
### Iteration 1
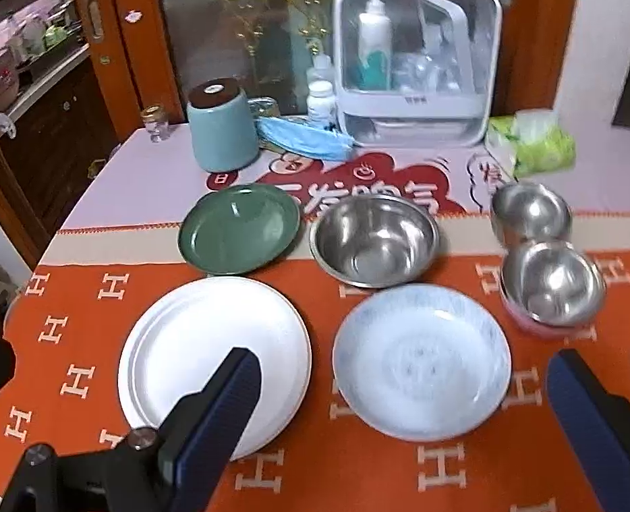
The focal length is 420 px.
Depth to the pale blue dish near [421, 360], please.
The range from the camera to the pale blue dish near [421, 360] is 40.9 centimeters.

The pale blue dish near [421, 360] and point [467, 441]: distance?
The distance from the pale blue dish near [421, 360] to point [467, 441] is 9.9 centimeters.


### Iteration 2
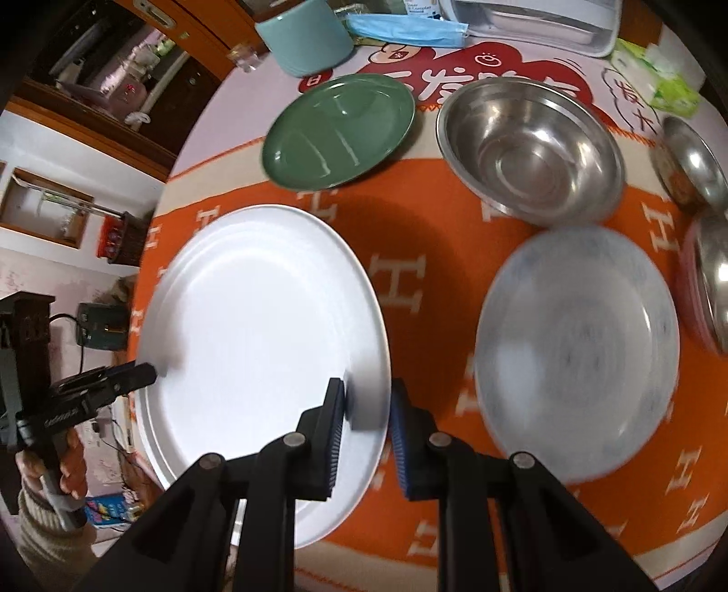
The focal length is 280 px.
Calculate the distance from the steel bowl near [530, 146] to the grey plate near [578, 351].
In the real scene, the steel bowl near [530, 146] and the grey plate near [578, 351] are separated by 18.0 centimeters, point to point.

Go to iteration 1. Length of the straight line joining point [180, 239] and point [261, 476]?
The segment joining point [180, 239] and point [261, 476] has a length of 33.3 centimeters.

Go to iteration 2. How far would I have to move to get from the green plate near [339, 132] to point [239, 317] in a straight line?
Measured in 3D, the distance from the green plate near [339, 132] to point [239, 317] is 22.3 centimeters.


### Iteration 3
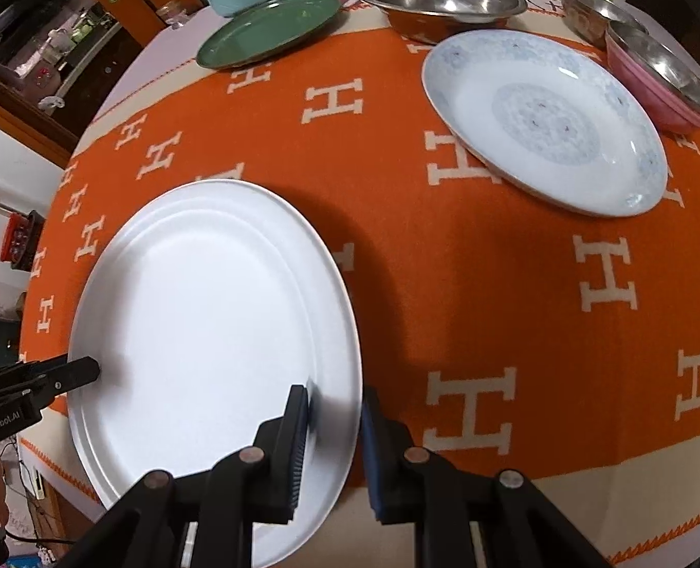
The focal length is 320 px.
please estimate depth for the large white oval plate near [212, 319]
In this image, the depth of the large white oval plate near [212, 319] is roughly 15.5 centimeters.


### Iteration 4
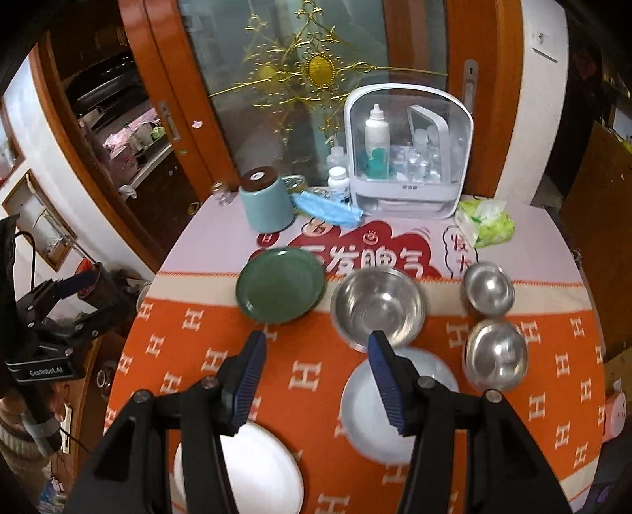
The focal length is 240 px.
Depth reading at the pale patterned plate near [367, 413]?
Relative to the camera, the pale patterned plate near [367, 413] sits at a depth of 30.8 centimeters.


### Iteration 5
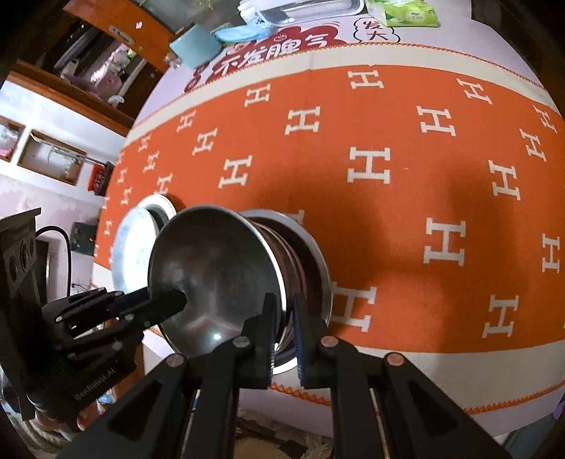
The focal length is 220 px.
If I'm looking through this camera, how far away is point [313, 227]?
The distance between the lens and point [313, 227] is 22.1 centimeters.

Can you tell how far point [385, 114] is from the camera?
The depth of point [385, 114] is 20.6 centimeters.

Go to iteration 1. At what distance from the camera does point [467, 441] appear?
In camera coordinates, point [467, 441] has a depth of 34.8 centimeters.

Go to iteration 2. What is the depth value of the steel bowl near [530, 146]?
In camera coordinates, the steel bowl near [530, 146] has a depth of 18.4 centimeters.


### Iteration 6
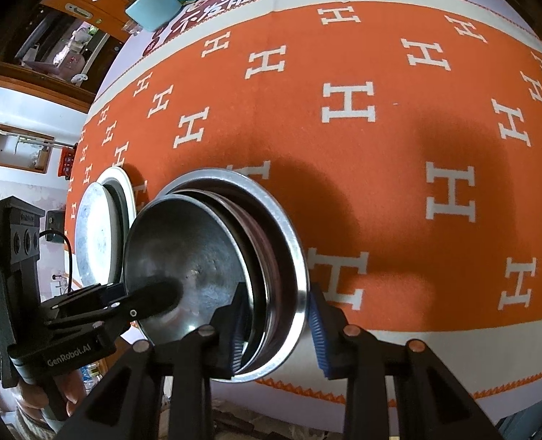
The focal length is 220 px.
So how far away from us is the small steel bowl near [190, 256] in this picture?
The estimated depth of the small steel bowl near [190, 256] from the camera is 14.5 centimeters.

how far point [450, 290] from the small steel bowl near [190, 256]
The estimated distance from the small steel bowl near [190, 256] to point [450, 290] is 19.3 centimeters.

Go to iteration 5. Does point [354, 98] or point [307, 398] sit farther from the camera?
Checking point [354, 98] against point [307, 398], the farther from the camera turns out to be point [354, 98].

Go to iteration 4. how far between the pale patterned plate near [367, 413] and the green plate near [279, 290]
The Euclidean distance from the pale patterned plate near [367, 413] to the green plate near [279, 290] measures 27.7 centimeters.

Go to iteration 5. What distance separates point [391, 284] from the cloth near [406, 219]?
Measured point to point, point [391, 284] and the cloth near [406, 219] are 6.4 centimeters apart.

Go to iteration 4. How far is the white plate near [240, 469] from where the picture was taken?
From where the picture was taken, the white plate near [240, 469] is about 26.6 centimeters away.

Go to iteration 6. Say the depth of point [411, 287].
Point [411, 287] appears at a camera distance of 13.1 centimeters.

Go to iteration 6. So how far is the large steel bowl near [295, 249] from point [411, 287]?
distance from the large steel bowl near [295, 249] to point [411, 287] is roughly 9.6 centimeters

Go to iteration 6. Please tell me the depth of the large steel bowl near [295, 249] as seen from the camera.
The distance from the camera to the large steel bowl near [295, 249] comes out to 11.5 centimeters.

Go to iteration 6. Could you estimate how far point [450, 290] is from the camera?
Along the camera's viewing axis, point [450, 290] is 11.7 centimeters out.

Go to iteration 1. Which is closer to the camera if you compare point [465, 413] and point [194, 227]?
The nearer to the camera, of point [465, 413] and point [194, 227], is point [465, 413].

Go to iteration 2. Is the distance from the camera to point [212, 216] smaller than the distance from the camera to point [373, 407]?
no

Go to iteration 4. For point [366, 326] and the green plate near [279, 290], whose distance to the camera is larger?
Of the pair point [366, 326] and the green plate near [279, 290], the one farther out is the green plate near [279, 290].

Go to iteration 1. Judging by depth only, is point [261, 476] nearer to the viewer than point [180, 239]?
yes

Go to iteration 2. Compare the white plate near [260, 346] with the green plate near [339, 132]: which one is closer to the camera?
Comparing the white plate near [260, 346] with the green plate near [339, 132], the nearer to the camera is the white plate.

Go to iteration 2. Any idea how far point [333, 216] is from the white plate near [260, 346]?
From point [333, 216] to the white plate near [260, 346] it is 14.2 centimeters.

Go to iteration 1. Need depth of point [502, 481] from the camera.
In camera coordinates, point [502, 481] has a depth of 31.4 centimeters.

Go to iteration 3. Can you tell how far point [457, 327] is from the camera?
Point [457, 327] has a depth from the camera of 14.7 centimeters.

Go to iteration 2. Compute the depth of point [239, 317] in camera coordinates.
The distance from the camera to point [239, 317] comes out to 16.5 centimeters.

